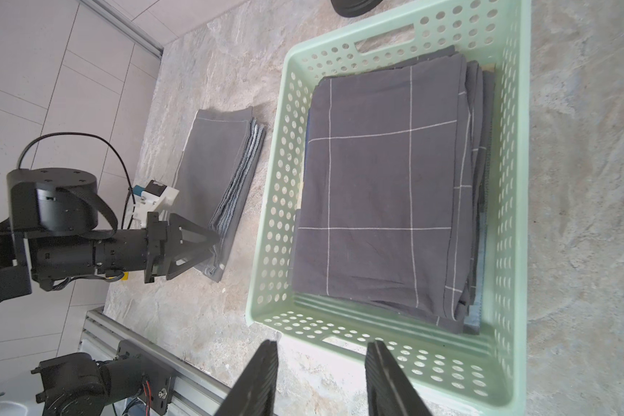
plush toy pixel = No plush toy visible.
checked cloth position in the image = (382, 177)
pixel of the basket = (273, 193)
